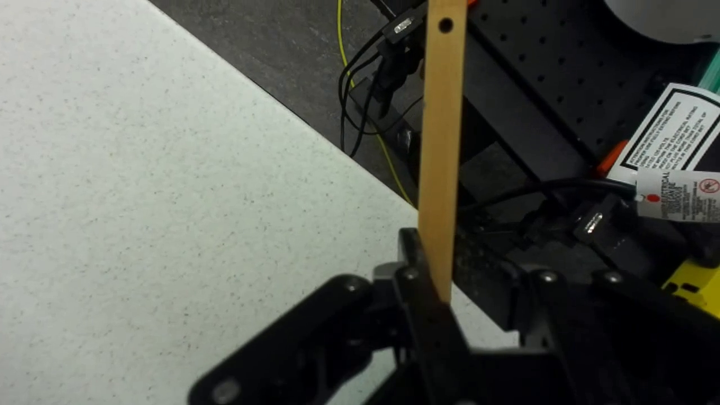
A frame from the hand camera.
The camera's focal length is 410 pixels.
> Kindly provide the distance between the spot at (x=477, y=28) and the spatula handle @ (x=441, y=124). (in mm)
269
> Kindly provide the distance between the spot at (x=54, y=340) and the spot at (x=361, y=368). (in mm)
285
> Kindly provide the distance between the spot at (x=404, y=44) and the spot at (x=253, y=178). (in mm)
173
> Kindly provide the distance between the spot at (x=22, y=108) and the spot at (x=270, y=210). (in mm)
201
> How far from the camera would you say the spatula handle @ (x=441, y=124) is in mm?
152
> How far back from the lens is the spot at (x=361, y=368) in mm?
121
